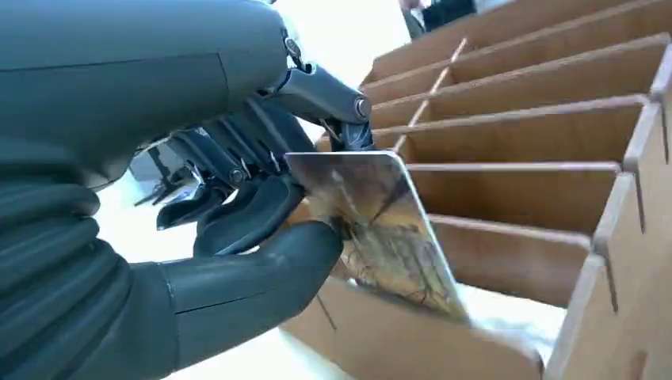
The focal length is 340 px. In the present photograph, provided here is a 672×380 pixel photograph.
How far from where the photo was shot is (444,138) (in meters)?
0.17

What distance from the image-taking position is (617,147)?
12.0cm

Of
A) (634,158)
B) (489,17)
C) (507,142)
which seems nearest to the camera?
(634,158)

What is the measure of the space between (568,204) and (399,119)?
0.377 ft

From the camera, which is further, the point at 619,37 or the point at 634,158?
the point at 619,37

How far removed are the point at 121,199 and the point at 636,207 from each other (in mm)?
1609

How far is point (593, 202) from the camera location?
0.370ft

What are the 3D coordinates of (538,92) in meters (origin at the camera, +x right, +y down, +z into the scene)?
(0.089, -0.045, 0.152)

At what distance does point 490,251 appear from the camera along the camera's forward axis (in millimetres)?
118

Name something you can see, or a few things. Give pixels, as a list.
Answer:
- card [372,229]

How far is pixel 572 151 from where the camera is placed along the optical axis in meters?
0.13

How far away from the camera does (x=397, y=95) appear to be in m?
0.25

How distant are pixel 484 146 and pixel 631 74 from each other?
5.8cm

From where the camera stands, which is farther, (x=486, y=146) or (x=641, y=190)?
(x=486, y=146)

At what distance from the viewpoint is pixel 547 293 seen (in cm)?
11.1

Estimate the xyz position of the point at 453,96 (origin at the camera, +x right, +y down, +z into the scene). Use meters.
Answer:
(0.060, -0.052, 0.182)

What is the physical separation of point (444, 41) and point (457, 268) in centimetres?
17.5

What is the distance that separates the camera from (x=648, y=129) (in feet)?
0.34
